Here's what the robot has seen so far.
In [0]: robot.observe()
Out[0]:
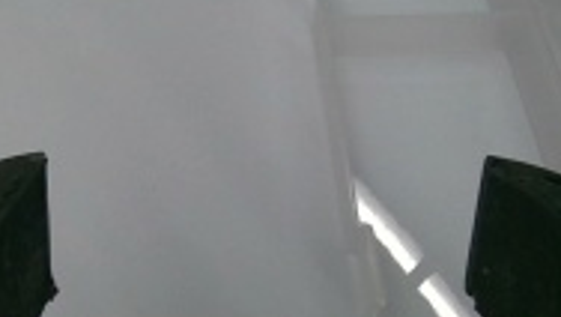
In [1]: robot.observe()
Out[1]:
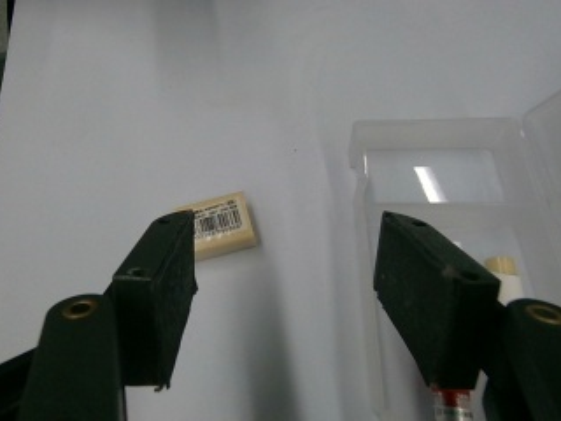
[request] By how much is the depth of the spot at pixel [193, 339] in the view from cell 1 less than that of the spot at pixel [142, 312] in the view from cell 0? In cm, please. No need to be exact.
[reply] 3 centimeters
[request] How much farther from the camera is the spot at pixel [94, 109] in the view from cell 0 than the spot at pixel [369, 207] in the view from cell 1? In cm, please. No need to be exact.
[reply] 4 centimeters
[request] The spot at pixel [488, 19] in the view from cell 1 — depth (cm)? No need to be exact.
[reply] 23 centimeters
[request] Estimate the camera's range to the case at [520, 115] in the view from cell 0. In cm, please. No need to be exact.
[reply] 23 centimeters
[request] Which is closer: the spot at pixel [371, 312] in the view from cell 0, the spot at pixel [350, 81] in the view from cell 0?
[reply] the spot at pixel [371, 312] in the view from cell 0
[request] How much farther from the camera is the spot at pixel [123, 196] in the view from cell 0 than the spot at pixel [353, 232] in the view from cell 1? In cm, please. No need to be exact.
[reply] 3 centimeters
